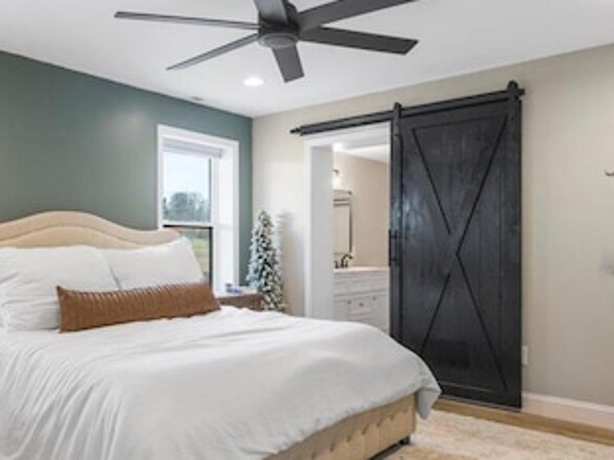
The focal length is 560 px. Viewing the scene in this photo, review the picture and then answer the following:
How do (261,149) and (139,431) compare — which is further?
(261,149)

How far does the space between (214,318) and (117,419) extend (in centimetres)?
158

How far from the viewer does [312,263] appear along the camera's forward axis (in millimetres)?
5547

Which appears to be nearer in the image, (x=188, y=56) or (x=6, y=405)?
(x=6, y=405)

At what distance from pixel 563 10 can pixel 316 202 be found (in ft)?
8.78

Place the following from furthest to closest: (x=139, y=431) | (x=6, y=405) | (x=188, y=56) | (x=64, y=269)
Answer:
1. (x=188, y=56)
2. (x=64, y=269)
3. (x=6, y=405)
4. (x=139, y=431)

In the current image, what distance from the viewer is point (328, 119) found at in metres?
5.35

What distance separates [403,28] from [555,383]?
266cm

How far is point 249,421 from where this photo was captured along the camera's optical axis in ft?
6.99

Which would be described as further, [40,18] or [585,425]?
[585,425]

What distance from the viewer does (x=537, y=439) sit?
145 inches

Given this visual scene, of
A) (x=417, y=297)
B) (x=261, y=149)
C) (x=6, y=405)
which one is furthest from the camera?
(x=261, y=149)

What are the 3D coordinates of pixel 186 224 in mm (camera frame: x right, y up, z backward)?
(-1190, 50, -5316)

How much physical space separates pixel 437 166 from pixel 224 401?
314 cm

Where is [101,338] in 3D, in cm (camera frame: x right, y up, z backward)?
(-103, -54, -266)

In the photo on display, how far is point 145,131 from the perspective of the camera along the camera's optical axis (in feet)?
15.5

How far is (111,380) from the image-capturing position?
6.42 feet

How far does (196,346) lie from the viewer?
2557 millimetres

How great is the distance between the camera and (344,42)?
285cm

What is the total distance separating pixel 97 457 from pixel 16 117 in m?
2.84

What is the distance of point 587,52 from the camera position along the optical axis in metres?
4.16

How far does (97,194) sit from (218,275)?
1686 mm

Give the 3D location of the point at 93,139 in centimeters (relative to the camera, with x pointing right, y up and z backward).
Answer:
(-171, 72, -430)
